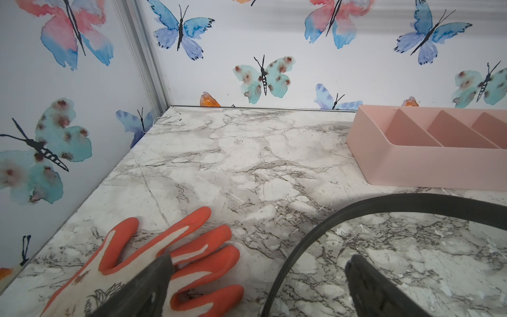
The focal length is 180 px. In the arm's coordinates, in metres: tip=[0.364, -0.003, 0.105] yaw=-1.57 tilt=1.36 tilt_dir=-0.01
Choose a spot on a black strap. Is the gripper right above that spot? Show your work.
Black strap: at (456, 208)
Where the gripper would land: (253, 314)
Gap right in the picture ≈ 0.261 m
Gap up in the picture ≈ 0.098 m
Picture right, in the arm's axes = (cos(yaw), sin(yaw)) = (cos(-1.57), sin(-1.57)) = (0.001, -1.000)
Picture up, in the arm's axes = (-sin(yaw), cos(yaw)) = (1.000, 0.001)
Move = gap right × picture right + gap up × picture up = 0.261 × (0.001, -1.000) + 0.098 × (1.000, 0.001) = (0.098, -0.261) m
New position = tip + move = (0.364, -0.003) + (0.098, -0.261) = (0.462, -0.264) m
Length of the move = √(0.098² + (-0.261)²) = 0.279 m
Lined up (within 0.02 m)? 0.279 ≥ 0.02, so no
